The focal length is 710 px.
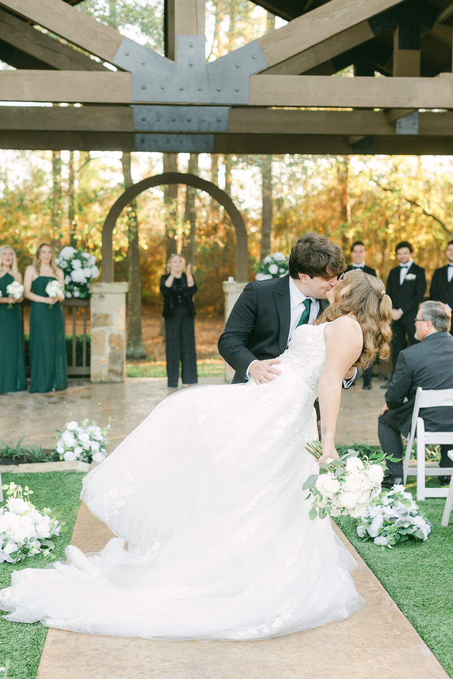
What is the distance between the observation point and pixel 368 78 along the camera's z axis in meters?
5.60

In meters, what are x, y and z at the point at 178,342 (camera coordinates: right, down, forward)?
(-0.61, 0.04, 8.89)

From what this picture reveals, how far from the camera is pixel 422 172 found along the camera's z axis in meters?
18.6

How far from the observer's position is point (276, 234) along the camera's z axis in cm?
2125

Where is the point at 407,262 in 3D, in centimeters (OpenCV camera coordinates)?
(231, -98, 904)

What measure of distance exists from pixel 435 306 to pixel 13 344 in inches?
223

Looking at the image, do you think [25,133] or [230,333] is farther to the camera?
[25,133]

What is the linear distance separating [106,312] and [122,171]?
11577 millimetres

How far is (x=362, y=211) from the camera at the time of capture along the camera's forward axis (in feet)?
61.5

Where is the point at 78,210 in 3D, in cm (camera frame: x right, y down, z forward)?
(-367, -319, 1752)

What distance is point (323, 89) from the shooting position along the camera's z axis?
18.0ft

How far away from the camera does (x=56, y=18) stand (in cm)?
518

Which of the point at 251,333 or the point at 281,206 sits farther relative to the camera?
the point at 281,206

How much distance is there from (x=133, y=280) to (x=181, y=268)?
302 inches

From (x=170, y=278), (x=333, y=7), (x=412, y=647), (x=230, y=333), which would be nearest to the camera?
(x=412, y=647)

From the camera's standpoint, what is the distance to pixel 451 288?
8.80 metres

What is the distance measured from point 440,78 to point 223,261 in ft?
54.3

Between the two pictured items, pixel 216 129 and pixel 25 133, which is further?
pixel 25 133

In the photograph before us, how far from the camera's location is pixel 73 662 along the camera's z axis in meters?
2.53

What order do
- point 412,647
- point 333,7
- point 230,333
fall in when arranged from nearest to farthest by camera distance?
point 412,647
point 230,333
point 333,7

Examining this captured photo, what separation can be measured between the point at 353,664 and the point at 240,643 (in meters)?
0.42

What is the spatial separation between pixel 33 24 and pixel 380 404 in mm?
8163

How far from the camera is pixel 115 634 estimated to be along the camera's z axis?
2.71 meters
